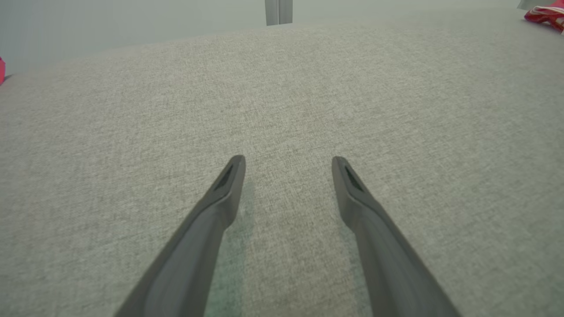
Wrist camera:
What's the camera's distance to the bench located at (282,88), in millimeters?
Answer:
About 173 millimeters
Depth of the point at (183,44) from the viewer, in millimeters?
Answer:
About 256 millimeters
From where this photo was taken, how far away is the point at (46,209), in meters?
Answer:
About 0.108 meters
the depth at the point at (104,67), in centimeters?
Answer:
About 22.2 centimeters
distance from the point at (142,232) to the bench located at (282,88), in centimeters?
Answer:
About 13.4 centimeters
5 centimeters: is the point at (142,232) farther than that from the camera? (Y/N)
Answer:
Y
